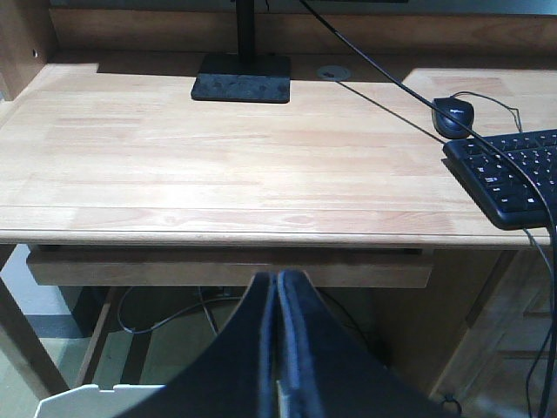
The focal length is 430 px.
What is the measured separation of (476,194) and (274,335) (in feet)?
1.776

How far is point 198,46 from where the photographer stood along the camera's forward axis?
0.900 m

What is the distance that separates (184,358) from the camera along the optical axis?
1213 millimetres

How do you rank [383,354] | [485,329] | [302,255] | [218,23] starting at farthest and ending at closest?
[383,354] > [218,23] > [485,329] > [302,255]

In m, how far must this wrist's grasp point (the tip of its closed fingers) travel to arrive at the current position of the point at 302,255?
0.459

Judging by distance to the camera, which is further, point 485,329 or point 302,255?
point 485,329

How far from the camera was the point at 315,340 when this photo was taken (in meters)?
0.081

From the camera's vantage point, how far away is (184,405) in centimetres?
6.0

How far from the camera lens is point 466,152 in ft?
1.995

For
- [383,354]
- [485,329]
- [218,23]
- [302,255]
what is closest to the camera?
[302,255]

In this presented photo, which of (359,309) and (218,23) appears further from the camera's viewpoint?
(359,309)

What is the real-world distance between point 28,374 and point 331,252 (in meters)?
0.614

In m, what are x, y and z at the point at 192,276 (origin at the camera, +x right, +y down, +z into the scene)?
(-0.116, 0.110, 0.583)

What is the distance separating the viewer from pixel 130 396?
2.145 ft

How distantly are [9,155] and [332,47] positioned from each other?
0.631 metres

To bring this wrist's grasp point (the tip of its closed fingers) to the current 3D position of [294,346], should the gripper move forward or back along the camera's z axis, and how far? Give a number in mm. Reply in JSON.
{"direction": "back", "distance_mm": 35}

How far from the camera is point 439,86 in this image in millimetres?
825

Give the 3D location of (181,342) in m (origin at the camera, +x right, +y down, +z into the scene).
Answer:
(-0.280, 0.426, 1.248)

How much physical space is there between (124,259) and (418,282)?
0.398 m

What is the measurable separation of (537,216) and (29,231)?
61.8 centimetres

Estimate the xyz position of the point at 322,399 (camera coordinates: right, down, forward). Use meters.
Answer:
(0.006, 0.029, 0.062)

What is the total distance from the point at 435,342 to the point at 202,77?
67.4 centimetres

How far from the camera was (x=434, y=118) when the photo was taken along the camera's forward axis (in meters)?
0.724

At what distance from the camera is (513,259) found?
0.588 metres

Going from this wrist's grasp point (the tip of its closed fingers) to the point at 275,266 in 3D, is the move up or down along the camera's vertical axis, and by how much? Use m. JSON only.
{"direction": "down", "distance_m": 0.065}

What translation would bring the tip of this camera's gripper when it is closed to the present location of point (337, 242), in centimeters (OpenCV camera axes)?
(7.3, 2.8, 40.9)
